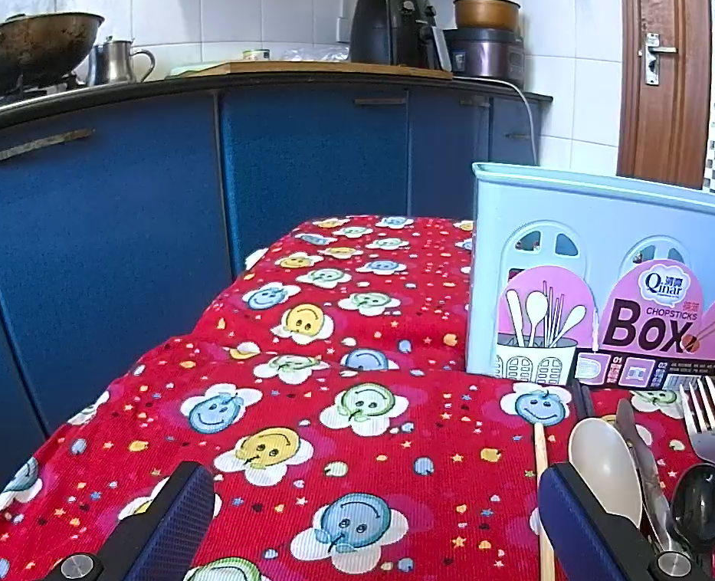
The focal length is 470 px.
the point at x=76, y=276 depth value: 57 cm
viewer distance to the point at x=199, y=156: 67 cm
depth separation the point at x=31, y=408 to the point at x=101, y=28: 34 cm
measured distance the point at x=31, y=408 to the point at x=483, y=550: 66 cm
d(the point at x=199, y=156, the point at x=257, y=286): 40 cm
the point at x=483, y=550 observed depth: 14 cm
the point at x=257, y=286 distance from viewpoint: 36 cm
